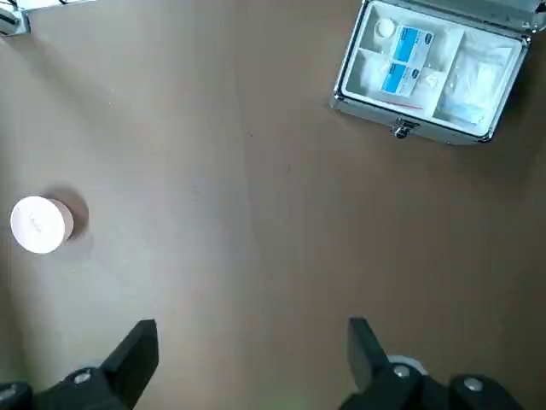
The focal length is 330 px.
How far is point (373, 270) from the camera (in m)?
0.66
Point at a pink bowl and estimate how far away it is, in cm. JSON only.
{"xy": [42, 225], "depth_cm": 72.5}
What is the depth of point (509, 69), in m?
0.49
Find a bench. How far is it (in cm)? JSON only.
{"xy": [255, 214], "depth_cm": 67.4}
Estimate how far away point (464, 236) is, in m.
0.64
